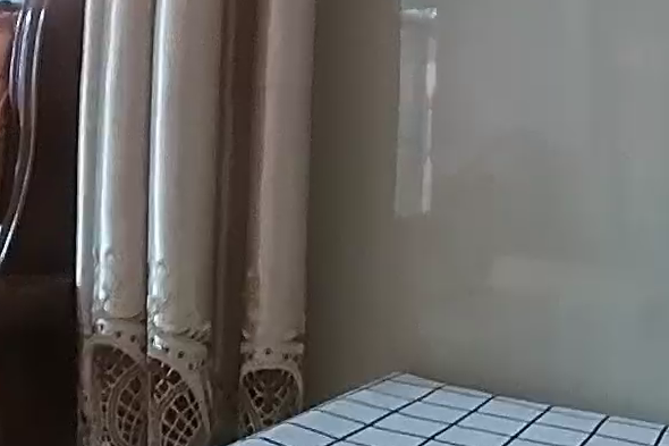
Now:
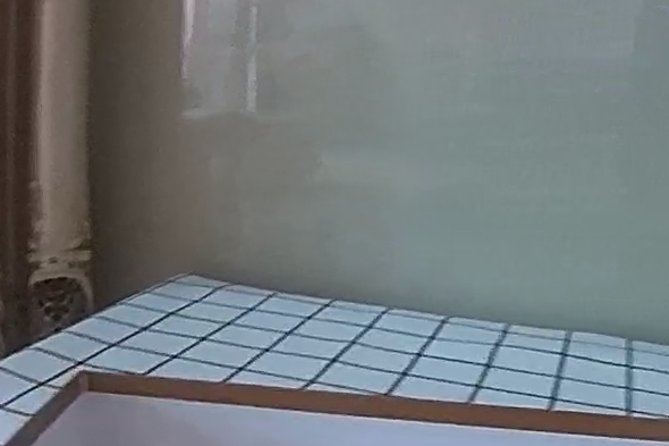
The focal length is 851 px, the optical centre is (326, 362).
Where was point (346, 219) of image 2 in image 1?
[566, 323]
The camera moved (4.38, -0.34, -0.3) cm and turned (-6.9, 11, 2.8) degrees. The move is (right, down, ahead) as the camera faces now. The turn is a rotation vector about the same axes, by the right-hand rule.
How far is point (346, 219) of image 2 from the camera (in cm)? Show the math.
In image 1: (566, 323)
Lens distortion: too large to triangulate
Estimated depth: about 69.1 cm
